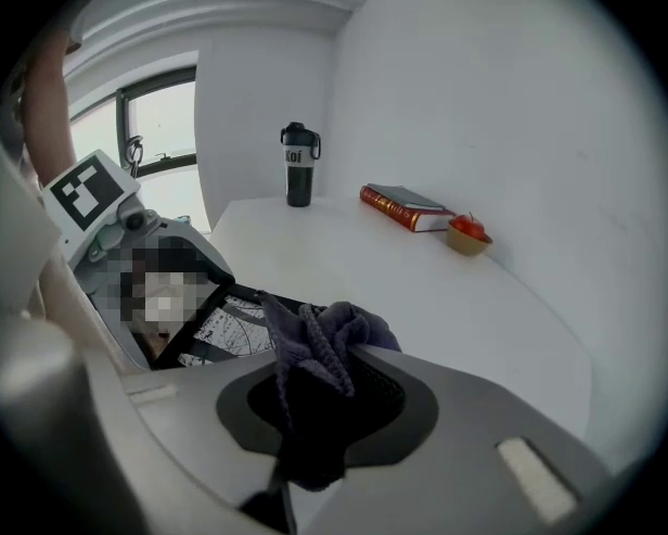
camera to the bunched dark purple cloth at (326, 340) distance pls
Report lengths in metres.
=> 0.096 m
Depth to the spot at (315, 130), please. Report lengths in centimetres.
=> 114.3 cm
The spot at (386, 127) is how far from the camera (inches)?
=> 22.8 in
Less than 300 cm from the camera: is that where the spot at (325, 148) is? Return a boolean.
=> true
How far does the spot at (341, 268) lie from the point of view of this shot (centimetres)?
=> 24.1 cm
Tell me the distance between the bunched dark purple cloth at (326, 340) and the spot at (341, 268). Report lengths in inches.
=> 6.0 in
